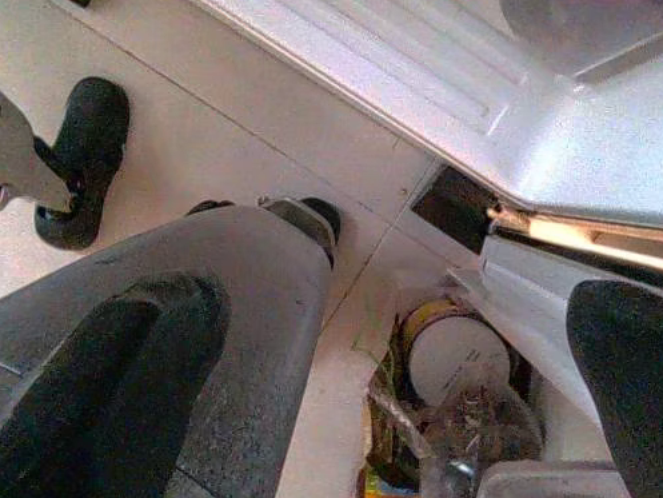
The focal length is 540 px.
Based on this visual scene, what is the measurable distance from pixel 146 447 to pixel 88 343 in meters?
0.02

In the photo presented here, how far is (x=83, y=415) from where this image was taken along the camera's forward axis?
6.2 centimetres

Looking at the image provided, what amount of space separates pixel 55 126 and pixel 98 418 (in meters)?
0.67

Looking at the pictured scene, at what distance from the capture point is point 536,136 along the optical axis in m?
0.51

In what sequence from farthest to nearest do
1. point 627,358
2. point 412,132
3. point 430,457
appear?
point 412,132, point 430,457, point 627,358

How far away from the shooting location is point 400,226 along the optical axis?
2.100ft

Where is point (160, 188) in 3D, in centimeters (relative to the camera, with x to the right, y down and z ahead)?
(-20.2, -7.1, 65.3)

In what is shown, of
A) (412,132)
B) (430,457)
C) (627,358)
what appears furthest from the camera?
(412,132)

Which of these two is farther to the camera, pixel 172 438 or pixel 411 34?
pixel 411 34

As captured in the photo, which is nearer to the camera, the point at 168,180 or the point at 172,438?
the point at 172,438

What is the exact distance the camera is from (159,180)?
0.65 m

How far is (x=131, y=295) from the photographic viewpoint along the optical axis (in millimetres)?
82

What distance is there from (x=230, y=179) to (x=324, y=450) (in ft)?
1.17

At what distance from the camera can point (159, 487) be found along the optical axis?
3.09 inches

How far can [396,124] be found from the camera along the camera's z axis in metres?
0.54

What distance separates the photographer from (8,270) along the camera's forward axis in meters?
0.66

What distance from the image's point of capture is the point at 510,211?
570mm

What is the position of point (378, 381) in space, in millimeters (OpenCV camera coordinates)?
(44, 123, 505)

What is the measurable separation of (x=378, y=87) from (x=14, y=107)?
30.4 centimetres

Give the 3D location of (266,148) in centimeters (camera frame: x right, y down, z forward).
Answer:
(-7.6, -11.6, 63.5)

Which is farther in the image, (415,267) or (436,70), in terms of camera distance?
(415,267)

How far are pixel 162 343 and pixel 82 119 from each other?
625 mm
